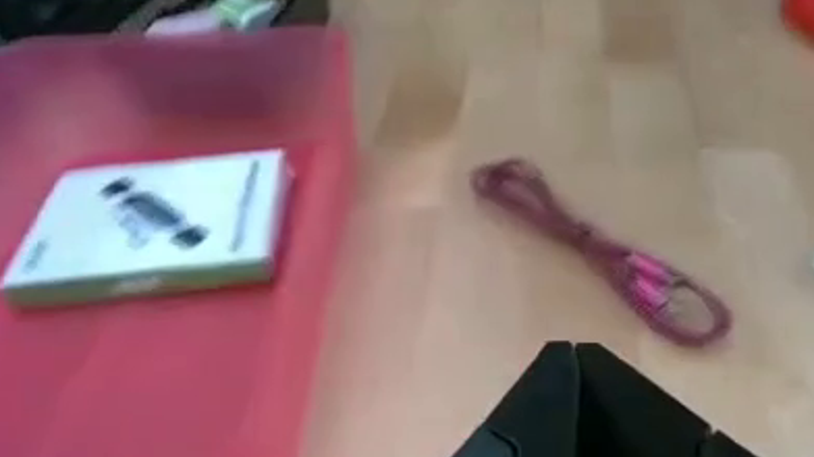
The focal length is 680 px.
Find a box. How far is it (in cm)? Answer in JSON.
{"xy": [165, 227], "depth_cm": 31.9}
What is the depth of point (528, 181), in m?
0.35
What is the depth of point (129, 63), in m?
0.36
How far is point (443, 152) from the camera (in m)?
0.39
